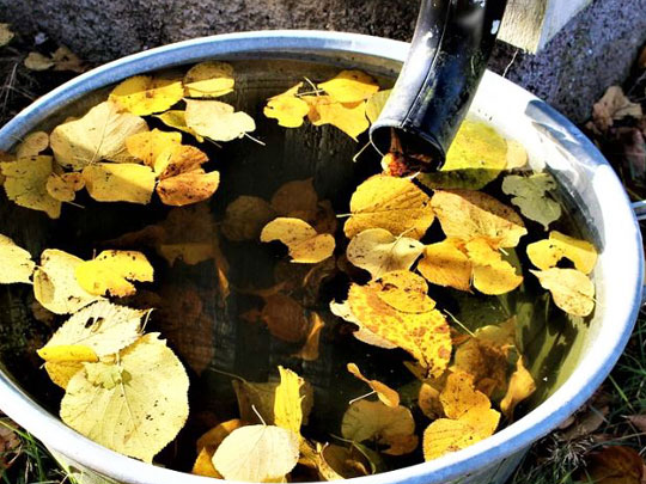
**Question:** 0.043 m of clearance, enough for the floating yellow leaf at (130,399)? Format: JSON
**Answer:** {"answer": false}

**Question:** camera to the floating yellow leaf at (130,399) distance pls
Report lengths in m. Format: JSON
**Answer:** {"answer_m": 1.049}

